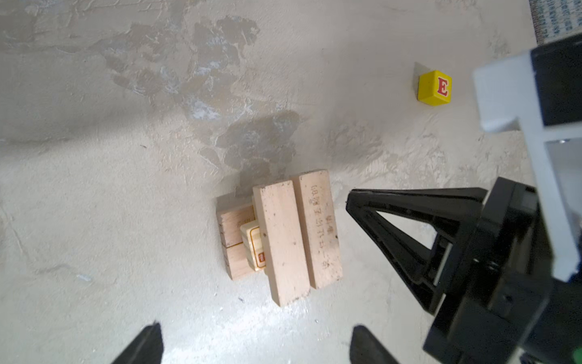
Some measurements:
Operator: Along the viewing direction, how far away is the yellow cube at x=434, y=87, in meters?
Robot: It's about 0.32 m away.
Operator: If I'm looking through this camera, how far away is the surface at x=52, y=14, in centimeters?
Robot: The camera is 16 cm from the surface at x=52, y=14.
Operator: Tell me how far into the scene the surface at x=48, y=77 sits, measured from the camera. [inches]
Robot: It's 6 in away.
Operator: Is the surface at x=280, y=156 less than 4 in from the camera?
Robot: no
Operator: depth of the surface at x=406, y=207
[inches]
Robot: Approximately 7 in.
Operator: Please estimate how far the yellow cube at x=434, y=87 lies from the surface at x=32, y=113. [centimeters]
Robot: Around 37 cm, point to point.
